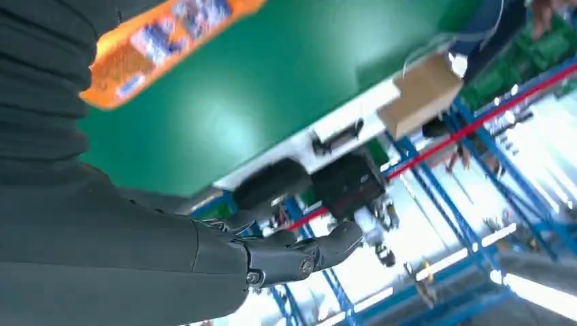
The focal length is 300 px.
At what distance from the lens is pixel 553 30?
7.576 ft

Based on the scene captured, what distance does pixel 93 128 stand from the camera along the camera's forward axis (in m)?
0.433

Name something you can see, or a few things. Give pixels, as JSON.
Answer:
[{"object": "bottle", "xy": [156, 41]}]

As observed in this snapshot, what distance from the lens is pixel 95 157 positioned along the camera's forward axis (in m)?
0.498
